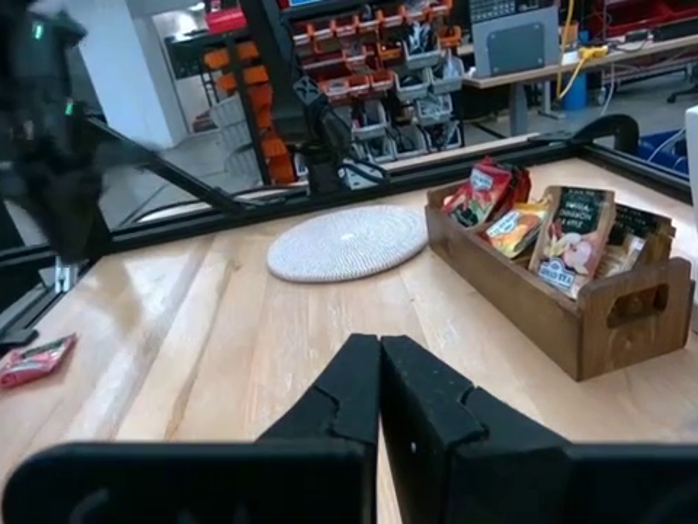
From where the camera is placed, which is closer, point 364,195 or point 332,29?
point 364,195

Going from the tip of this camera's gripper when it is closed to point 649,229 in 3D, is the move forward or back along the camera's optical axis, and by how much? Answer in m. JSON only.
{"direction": "forward", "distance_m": 0.174}

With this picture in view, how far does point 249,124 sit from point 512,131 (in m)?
1.356

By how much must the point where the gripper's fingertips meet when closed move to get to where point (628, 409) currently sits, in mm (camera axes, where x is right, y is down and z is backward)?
(156, 66, -168)

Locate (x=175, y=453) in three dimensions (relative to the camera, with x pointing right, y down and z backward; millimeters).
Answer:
(-13, 15, -35)

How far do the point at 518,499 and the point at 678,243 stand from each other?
0.489 metres

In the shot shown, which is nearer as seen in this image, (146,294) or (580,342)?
(580,342)

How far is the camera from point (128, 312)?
0.507 meters

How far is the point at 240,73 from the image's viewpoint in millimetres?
2428

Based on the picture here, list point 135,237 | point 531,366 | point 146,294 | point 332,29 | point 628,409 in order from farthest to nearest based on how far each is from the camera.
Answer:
point 332,29, point 135,237, point 146,294, point 531,366, point 628,409

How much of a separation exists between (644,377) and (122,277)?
0.569 metres

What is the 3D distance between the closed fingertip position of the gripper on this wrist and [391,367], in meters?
0.023

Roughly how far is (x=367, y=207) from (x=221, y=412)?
1.296 feet

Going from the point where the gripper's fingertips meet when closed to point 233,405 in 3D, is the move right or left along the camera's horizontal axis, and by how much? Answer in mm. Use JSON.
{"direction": "left", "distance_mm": 91}

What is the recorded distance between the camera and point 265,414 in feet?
1.071

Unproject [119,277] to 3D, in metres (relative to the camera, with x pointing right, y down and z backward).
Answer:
(-0.299, 0.020, -0.605)

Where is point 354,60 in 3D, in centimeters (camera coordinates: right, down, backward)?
(2.1, -86.1, -202.5)

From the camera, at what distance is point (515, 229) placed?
388mm

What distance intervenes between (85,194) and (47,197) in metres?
0.028

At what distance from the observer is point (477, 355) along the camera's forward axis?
34.6 centimetres

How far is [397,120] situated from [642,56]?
105.6 centimetres

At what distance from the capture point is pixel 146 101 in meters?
4.250

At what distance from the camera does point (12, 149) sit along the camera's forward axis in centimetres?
33.3

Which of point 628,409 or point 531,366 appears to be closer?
point 628,409

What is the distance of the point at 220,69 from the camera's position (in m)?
2.477

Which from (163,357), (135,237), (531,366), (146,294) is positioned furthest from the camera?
(135,237)

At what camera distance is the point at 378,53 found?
6.544 feet
